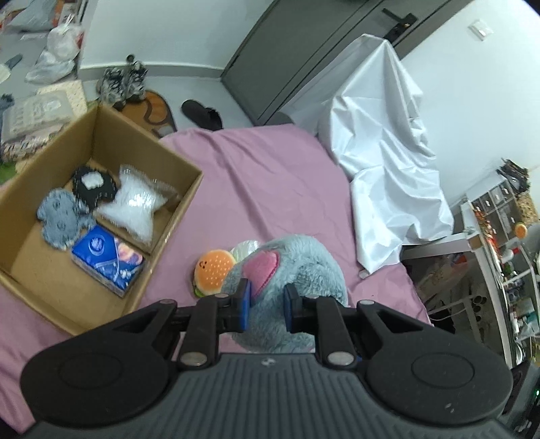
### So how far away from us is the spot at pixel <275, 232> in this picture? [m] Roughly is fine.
0.36 m

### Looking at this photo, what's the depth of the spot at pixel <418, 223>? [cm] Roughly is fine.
60 cm

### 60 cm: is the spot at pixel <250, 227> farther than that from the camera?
no

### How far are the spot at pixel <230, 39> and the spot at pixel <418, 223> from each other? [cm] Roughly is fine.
127 cm

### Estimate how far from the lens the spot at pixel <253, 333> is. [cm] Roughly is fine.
13 cm

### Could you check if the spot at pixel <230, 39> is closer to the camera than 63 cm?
no

